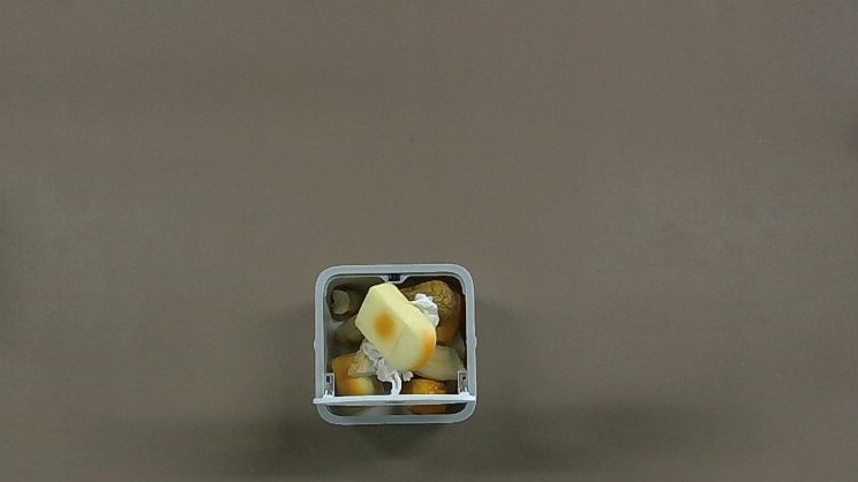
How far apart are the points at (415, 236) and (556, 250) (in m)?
0.155
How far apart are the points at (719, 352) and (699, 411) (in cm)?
6.7
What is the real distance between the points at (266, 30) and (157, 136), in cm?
17.2
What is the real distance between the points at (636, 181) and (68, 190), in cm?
62.9
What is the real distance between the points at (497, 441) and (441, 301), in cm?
18.4
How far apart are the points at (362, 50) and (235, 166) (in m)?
0.194
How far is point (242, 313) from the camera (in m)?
0.857
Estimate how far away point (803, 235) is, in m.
0.868
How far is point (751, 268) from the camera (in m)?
0.857
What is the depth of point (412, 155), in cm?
88.0
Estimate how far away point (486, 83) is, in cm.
88.6
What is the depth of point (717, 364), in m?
0.850
